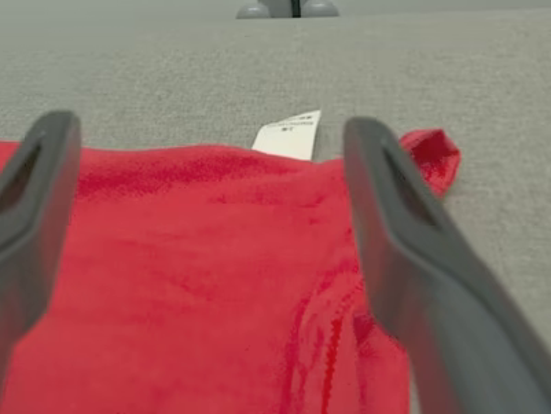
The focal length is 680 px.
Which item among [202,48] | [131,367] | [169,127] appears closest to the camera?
[131,367]

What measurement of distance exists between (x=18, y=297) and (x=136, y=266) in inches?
6.54

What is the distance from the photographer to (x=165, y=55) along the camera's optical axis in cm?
39.3

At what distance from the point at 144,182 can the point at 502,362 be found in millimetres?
220

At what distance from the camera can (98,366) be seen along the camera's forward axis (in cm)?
21.5

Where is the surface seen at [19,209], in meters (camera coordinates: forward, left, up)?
(0.084, 0.033, 0.000)

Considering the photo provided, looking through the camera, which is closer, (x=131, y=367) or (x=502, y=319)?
(x=502, y=319)

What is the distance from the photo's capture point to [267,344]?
0.710 feet

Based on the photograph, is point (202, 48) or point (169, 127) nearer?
point (169, 127)

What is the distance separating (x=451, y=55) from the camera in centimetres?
35.7

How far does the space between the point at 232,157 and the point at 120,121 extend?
82 mm

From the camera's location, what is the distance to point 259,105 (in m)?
0.331

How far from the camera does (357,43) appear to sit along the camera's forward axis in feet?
1.243

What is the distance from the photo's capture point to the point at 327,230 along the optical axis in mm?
247

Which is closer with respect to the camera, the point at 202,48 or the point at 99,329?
the point at 99,329

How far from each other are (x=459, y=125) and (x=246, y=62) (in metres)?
0.127

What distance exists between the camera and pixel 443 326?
3.04 inches

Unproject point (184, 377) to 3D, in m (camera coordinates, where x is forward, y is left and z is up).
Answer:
(0.210, 0.028, -0.050)

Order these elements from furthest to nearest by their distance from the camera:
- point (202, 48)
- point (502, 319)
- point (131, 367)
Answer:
point (202, 48) → point (131, 367) → point (502, 319)

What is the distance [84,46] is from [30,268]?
0.358 metres

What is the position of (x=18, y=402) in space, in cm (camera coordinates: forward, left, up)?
(20.6, 7.7, -5.8)

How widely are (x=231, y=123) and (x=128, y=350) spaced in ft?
0.436

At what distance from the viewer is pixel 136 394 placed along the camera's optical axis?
20.7 cm
